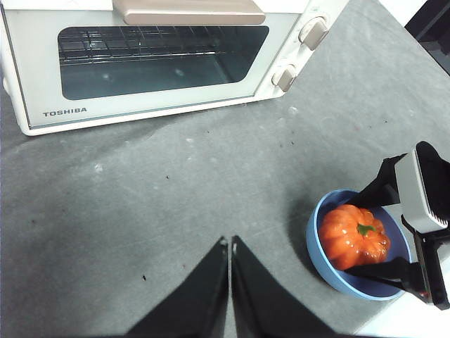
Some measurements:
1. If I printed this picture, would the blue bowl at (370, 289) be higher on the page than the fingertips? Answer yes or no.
No.
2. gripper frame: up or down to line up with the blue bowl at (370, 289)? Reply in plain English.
In the gripper's frame, pointing straight at the blue bowl at (370, 289) requires the gripper to move down.
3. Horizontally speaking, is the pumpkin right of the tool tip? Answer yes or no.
yes
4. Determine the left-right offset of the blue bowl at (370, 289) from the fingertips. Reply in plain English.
My estimate is 164 millimetres right.
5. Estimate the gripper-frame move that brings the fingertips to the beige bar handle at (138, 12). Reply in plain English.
Move the gripper 69 millimetres left, 97 millimetres up and 159 millimetres forward.
